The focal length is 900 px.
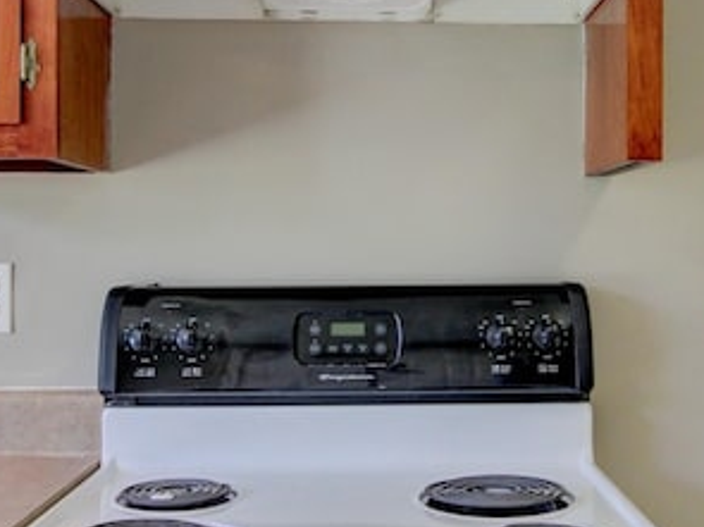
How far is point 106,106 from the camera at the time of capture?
4.93 feet

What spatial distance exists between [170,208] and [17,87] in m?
0.36

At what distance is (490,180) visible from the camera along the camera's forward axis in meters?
1.51

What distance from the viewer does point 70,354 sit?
153cm

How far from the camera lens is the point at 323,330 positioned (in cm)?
142

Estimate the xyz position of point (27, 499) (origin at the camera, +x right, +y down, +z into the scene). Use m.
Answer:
(-0.44, 0.32, 1.25)

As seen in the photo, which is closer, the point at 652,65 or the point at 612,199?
the point at 652,65

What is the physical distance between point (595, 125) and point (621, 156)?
17cm

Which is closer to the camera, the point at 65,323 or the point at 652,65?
the point at 652,65

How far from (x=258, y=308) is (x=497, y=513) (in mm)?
489

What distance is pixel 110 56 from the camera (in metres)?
1.51

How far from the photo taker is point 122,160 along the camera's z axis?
4.99 feet

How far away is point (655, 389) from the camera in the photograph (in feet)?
4.92

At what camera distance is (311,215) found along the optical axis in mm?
1515

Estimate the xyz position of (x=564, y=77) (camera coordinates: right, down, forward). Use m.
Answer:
(0.36, -0.31, 1.50)

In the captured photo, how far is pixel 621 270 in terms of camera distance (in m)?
1.50

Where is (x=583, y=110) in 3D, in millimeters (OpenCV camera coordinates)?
(390, -257, 1498)

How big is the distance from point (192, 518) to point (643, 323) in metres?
0.79

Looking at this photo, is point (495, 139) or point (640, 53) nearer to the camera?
point (640, 53)

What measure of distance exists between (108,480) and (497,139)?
82cm

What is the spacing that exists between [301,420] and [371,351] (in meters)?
0.15
